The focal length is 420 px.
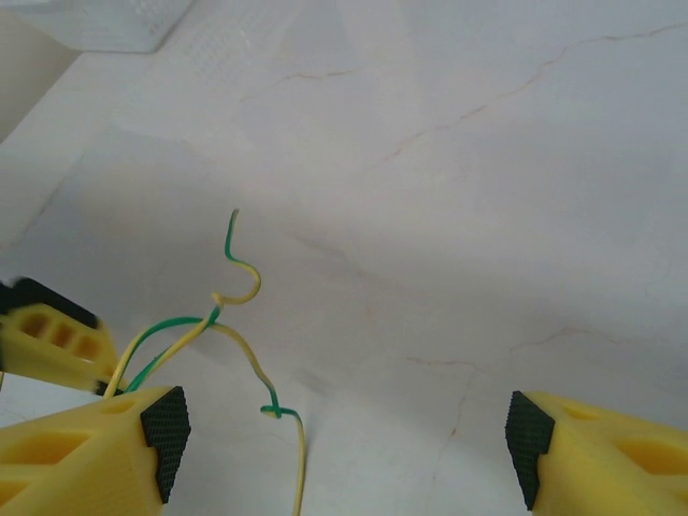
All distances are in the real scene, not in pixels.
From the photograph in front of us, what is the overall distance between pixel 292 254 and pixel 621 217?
0.649 feet

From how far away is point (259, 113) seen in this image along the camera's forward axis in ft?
1.252

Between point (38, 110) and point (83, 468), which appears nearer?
point (83, 468)

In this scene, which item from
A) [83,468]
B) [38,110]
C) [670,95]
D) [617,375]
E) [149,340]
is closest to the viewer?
[83,468]

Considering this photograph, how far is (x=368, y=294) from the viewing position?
259 millimetres

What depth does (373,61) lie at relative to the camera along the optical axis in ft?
1.174

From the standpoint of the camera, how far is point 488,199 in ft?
0.850

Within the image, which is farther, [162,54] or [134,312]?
[162,54]

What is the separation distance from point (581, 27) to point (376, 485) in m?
0.325

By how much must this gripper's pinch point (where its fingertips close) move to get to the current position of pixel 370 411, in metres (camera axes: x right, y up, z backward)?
(0.014, -0.049, -0.132)

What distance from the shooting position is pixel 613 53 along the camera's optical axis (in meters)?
0.275

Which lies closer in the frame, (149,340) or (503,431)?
(503,431)

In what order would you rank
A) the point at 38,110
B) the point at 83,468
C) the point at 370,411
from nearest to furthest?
1. the point at 83,468
2. the point at 370,411
3. the point at 38,110

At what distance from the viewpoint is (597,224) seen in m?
0.228

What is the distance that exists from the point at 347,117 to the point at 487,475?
0.264 metres

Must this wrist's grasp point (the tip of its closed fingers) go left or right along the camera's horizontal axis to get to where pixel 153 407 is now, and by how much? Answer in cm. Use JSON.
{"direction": "left", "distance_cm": 3.7}

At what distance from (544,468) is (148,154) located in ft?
1.415

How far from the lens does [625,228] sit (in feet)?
0.727

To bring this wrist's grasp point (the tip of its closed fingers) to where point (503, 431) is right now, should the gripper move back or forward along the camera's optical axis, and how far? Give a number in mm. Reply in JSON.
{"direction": "forward", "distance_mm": 106}

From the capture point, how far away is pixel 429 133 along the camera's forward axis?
0.299 m

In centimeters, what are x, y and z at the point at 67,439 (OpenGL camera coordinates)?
(-4.7, -3.1, -7.2)

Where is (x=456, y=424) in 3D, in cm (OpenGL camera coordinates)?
(5.7, -8.2, -20.8)

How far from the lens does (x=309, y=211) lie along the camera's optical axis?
0.307m

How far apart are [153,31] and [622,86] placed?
1.604 feet

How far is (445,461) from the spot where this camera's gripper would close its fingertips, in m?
0.135

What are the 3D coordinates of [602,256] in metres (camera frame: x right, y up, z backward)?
(0.137, 0.001, -0.220)

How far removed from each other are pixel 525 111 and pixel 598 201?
83 mm
